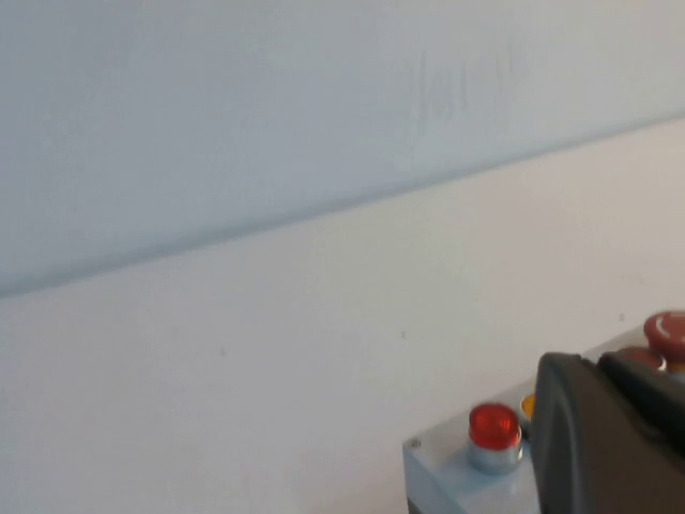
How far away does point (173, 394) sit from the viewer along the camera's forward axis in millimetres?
521

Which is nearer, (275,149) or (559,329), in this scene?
(559,329)

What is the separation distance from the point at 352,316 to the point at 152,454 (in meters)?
0.21

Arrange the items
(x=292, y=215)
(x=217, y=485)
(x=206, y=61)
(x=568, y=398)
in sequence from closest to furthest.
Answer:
(x=568, y=398), (x=217, y=485), (x=206, y=61), (x=292, y=215)

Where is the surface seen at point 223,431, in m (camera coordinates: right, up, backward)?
(-0.082, -0.121, -0.476)

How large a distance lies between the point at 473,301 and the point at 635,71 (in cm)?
47.1

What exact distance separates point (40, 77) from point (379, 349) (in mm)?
383

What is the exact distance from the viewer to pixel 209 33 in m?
0.62

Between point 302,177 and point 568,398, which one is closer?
point 568,398

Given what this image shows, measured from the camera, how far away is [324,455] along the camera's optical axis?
44.0cm

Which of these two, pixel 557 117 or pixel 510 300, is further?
pixel 557 117

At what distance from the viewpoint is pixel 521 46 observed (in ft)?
2.50

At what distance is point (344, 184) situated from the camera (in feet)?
2.47

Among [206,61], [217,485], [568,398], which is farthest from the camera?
[206,61]

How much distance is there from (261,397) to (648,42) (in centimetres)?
68.2

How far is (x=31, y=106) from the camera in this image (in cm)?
58.8

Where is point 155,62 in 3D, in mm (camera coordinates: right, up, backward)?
(-168, 190, -611)

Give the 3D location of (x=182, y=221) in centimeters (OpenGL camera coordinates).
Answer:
(-16.4, 4.8, -69.5)

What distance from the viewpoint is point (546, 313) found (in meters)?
0.55

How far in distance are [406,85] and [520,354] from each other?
1.168 ft

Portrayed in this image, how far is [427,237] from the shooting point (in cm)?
70.1

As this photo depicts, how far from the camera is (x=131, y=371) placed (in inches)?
21.94

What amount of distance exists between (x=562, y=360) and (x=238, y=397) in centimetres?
41.8
